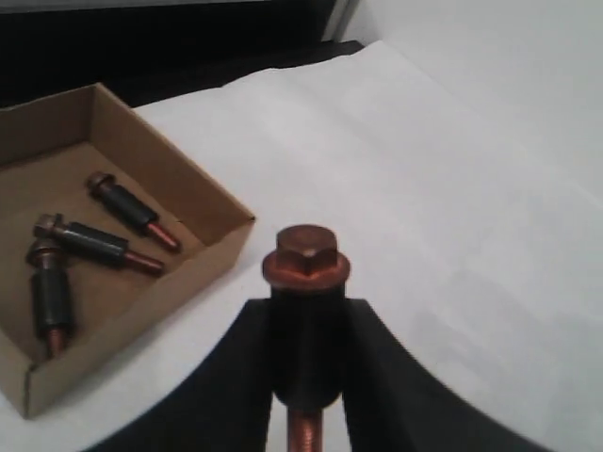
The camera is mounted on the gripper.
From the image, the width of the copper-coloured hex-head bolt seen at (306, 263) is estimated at 19 mm.
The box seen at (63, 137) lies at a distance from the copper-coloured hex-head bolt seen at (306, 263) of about 285 mm.
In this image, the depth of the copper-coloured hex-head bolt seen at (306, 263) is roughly 99 mm.
